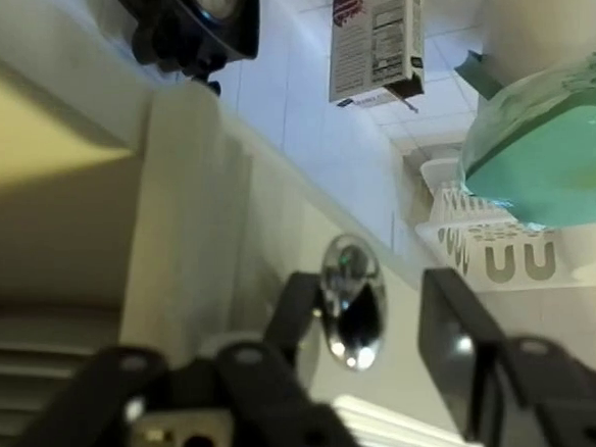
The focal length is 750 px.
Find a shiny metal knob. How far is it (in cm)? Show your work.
Location: (353, 300)
Endpoints: (351, 235), (355, 369)
Apparent size = sqrt((355 - 351)^2 + (369 - 235)^2) = 134 px
Real size ≈ 3.0 cm
Depth = focal length * real size / apparent size = 750 * 3.0 / 134 = 16.8 cm
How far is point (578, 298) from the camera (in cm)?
153.8
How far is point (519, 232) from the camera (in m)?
1.58
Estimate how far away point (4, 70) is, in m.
0.14
